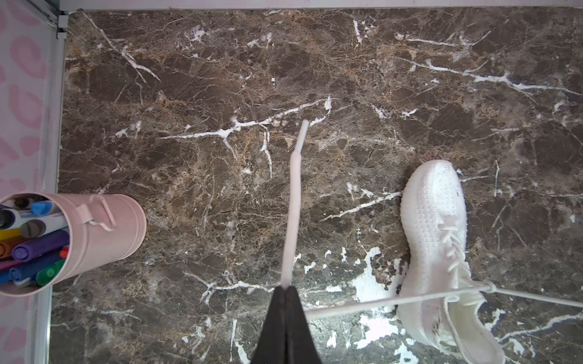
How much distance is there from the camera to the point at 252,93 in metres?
0.333

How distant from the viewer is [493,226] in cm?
32.2

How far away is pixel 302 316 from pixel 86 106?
0.438 m

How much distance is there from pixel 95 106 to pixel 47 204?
20.1 centimetres

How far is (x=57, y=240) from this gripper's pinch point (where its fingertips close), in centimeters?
23.8

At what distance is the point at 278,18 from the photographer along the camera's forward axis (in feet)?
1.130

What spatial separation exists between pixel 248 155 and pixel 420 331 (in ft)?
1.030

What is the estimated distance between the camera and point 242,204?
319mm

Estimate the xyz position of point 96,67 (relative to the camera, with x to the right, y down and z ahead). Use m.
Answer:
(-0.305, -0.174, 0.332)

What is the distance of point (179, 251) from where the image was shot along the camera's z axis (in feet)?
1.022

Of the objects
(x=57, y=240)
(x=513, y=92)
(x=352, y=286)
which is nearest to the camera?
(x=57, y=240)

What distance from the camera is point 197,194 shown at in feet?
1.046

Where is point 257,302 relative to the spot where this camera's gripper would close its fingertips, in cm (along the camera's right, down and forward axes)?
(-3.9, 11.9, 21.4)

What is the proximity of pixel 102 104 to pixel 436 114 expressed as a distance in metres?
0.541

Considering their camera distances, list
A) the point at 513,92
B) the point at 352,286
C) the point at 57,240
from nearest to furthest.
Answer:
the point at 57,240 → the point at 352,286 → the point at 513,92

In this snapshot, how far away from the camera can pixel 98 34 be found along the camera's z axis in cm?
33.7

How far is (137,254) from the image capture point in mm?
310

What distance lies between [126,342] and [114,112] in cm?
32.9

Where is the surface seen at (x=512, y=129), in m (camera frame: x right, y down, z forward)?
(0.376, -0.080, 0.335)

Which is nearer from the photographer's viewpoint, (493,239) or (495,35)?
(493,239)

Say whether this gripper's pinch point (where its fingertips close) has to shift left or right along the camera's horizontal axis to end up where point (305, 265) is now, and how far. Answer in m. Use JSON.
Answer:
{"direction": "right", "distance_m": 0.035}

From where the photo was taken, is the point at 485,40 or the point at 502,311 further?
the point at 485,40

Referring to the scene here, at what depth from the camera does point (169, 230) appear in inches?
12.35

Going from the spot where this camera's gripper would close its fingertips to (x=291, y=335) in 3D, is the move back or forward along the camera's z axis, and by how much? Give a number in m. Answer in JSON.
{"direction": "back", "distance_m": 0.028}

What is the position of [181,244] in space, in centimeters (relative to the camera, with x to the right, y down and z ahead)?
(-15.5, 9.0, 31.2)

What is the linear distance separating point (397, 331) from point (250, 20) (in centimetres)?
51.9

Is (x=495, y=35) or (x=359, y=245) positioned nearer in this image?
(x=359, y=245)
